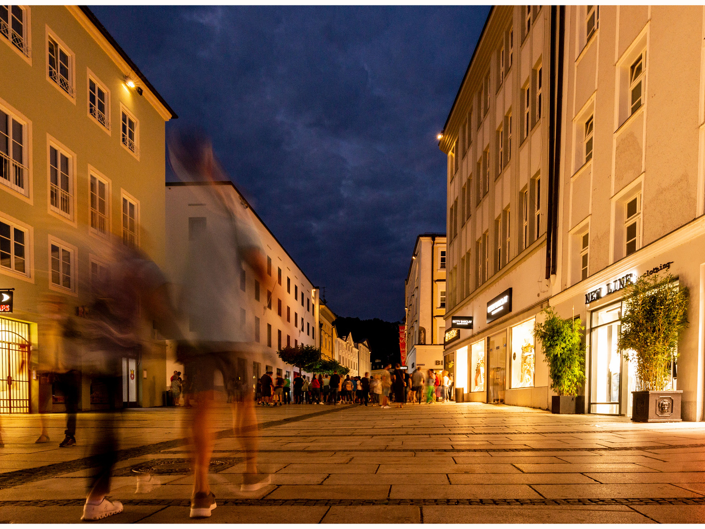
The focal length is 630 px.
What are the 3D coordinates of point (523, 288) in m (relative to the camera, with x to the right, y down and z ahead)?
(5.99, 0.84, 22.36)

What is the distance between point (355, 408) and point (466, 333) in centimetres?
1100

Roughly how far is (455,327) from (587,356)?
14.4 meters

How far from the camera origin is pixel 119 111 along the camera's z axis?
25.1m

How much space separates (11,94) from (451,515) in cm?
1919

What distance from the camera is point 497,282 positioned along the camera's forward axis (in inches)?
1051

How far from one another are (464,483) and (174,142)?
121 inches

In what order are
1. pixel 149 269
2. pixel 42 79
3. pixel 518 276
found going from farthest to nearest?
pixel 518 276 → pixel 42 79 → pixel 149 269

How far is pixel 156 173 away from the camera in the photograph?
92.2ft

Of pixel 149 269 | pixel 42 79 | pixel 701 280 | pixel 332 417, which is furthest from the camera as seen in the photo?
pixel 42 79

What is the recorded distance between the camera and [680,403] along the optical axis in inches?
459

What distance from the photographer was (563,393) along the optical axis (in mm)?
16679

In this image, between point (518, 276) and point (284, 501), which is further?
point (518, 276)

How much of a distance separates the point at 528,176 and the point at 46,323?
1979 cm

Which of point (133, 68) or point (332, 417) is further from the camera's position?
point (133, 68)

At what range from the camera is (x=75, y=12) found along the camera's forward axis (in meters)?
21.5

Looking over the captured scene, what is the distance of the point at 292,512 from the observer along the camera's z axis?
3572 mm

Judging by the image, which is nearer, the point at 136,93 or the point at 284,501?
the point at 284,501

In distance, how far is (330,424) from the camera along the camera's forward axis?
12.6 meters

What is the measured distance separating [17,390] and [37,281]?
3.38 metres

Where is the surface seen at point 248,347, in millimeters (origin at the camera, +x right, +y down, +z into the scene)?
(-637, 510, 3834)

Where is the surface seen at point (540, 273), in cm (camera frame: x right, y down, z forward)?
(604, 28, 2058)

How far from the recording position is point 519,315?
22485mm
